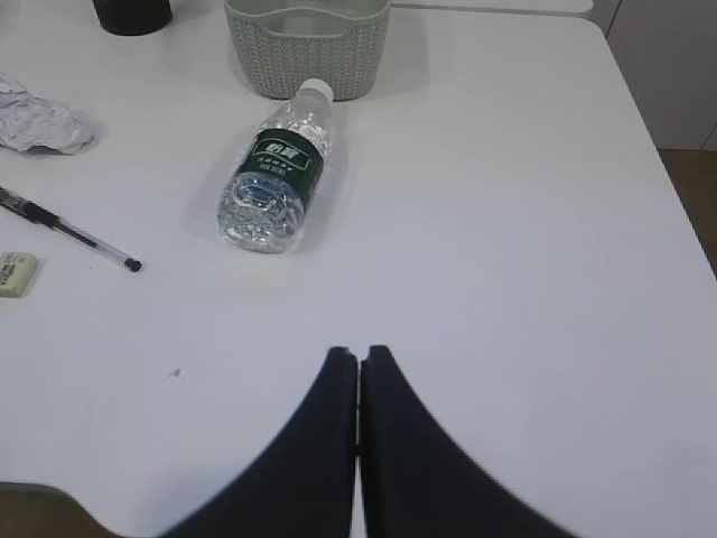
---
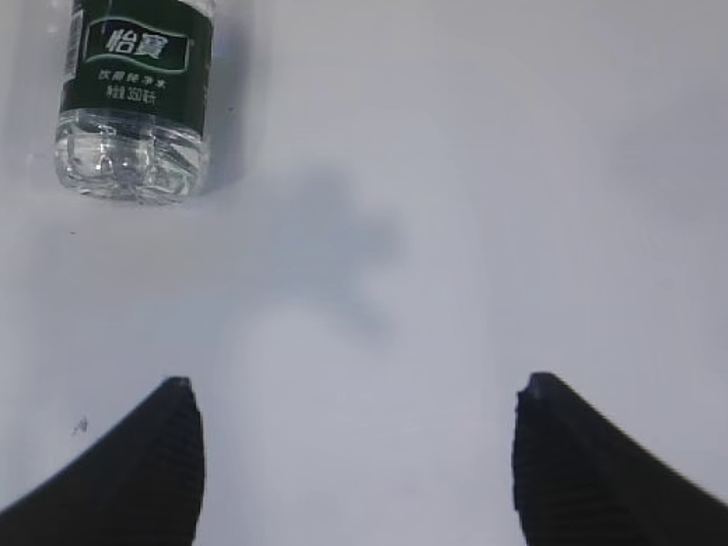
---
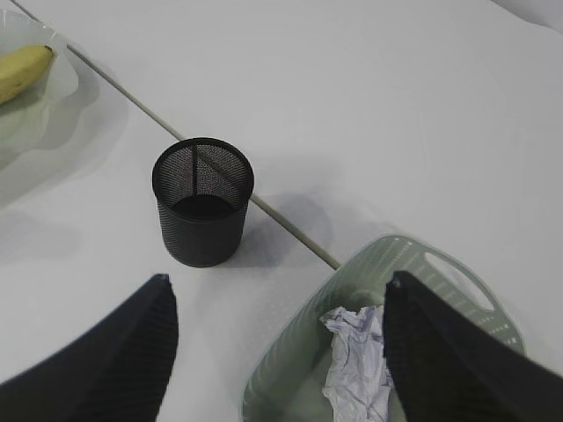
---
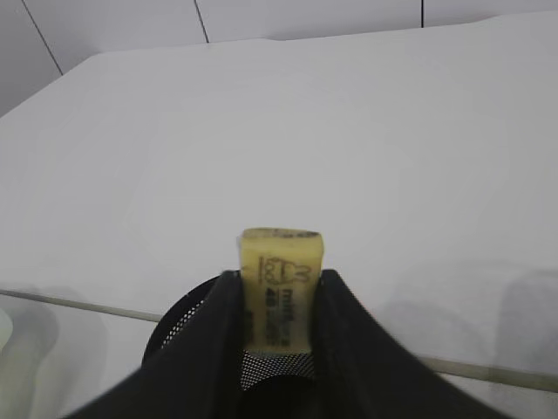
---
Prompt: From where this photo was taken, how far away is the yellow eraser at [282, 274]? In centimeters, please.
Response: 10.7 centimeters.

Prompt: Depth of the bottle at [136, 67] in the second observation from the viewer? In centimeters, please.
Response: 28.6 centimeters.

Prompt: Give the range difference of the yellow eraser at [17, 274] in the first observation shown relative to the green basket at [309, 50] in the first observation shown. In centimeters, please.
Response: -10.7 centimeters.

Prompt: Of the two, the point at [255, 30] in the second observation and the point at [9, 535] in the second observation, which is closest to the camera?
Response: The point at [9, 535] in the second observation.

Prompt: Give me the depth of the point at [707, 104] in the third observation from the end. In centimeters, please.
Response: 35.6 centimeters.

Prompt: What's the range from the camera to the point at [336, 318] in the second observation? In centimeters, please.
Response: 33.7 centimeters.

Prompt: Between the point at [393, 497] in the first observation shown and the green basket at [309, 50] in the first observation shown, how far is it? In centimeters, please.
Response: 48.1 centimeters.

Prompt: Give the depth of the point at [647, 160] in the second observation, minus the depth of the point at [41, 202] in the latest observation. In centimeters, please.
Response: -16.4 centimeters.

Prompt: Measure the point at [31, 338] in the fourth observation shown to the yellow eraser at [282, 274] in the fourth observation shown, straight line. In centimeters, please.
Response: 32.9 centimeters.

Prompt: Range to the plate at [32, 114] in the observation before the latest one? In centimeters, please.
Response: 47.9 centimeters.

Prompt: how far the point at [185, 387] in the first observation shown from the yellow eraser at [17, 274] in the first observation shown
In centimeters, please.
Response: 15.3 centimeters.

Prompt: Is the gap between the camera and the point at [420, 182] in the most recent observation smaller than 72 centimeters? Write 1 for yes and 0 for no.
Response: 1

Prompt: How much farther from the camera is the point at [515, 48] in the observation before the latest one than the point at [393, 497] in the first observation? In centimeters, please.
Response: 61.3 centimeters.

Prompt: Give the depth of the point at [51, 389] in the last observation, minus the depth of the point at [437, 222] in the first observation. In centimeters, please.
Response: -14.6 centimeters.

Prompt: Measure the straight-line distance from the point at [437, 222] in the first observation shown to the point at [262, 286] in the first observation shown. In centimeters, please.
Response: 15.1 centimeters.

